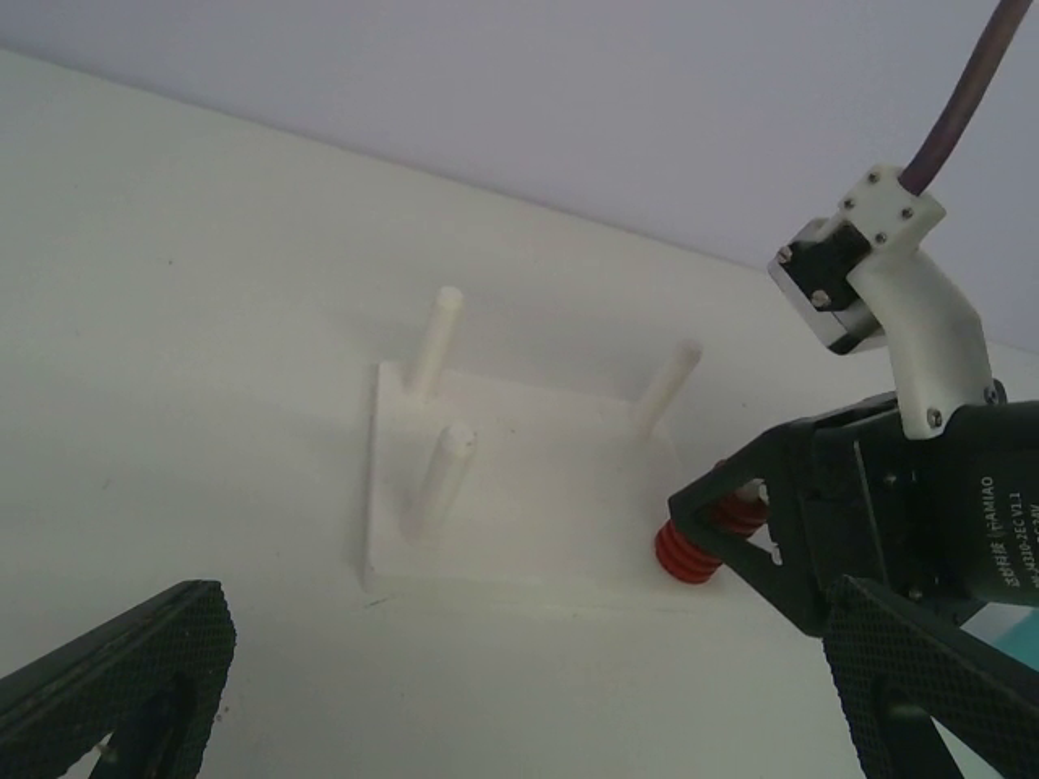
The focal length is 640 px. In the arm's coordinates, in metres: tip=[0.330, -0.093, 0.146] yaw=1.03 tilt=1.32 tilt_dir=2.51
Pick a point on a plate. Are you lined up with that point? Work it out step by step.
Plate: pixel (528, 503)
Where the gripper would land if lowered vertically: below the image
Gap right in the image ≈ 0.045 m
Gap up in the image ≈ 0.132 m
Image right, in the arm's axes = (cos(yaw), sin(yaw)) = (cos(1.03), sin(1.03)) = (0.515, 0.857)
Image up, in the arm's axes = (-sin(yaw), cos(yaw)) = (-0.857, 0.515)
Move = gap right × image right + gap up × image up = 0.045 × (0.515, 0.857) + 0.132 × (-0.857, 0.515) = (-0.090, 0.107) m
Goal = tip + move = (0.330, -0.093) + (-0.090, 0.107) = (0.240, 0.014) m
Length of the move = √((-0.090)² + 0.107²) = 0.140 m
Lined up (within 0.02 m)? 0.140 ≥ 0.02, so no
